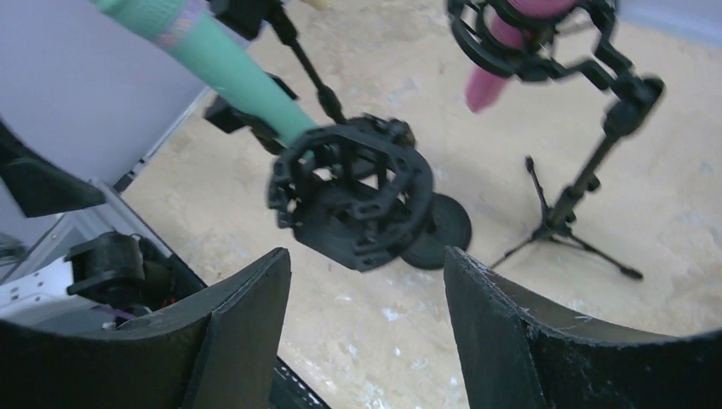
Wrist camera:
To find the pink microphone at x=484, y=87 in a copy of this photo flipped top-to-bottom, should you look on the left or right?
Right
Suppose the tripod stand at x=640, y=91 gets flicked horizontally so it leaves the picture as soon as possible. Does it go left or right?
Right
